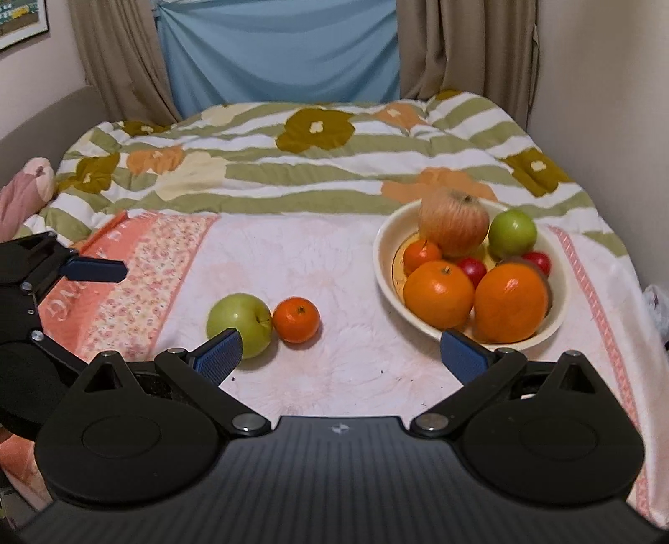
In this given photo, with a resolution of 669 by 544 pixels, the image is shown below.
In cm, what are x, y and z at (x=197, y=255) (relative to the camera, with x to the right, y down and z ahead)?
(-16.6, -0.4, 34.1)

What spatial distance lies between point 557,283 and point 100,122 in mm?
1823

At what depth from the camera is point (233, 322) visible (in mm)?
222

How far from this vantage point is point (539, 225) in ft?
1.154

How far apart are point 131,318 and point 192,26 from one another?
149.7 cm

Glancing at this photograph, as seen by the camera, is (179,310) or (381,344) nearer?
(381,344)

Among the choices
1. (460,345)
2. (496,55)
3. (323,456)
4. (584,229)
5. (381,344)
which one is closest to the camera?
(323,456)

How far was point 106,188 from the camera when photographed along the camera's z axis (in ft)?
2.629

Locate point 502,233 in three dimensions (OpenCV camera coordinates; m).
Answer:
(0.164, -0.026, 0.281)

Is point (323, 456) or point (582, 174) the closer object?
point (323, 456)

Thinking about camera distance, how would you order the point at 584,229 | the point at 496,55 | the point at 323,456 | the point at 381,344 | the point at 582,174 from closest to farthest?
1. the point at 323,456
2. the point at 381,344
3. the point at 584,229
4. the point at 582,174
5. the point at 496,55

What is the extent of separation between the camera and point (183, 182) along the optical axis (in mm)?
813

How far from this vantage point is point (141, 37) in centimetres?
93.7

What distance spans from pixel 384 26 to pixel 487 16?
0.471 meters

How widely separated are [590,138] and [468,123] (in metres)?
0.477

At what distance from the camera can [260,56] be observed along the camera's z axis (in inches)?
47.82

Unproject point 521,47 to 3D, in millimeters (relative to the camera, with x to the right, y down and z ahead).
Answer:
(786, -909, 939)

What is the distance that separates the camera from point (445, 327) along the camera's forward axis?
22.8 cm

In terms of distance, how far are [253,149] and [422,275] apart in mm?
824

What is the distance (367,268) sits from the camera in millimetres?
311

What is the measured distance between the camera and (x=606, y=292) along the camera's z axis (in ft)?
0.844

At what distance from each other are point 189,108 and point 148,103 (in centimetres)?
23.5

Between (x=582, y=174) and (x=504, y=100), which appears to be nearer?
(x=582, y=174)
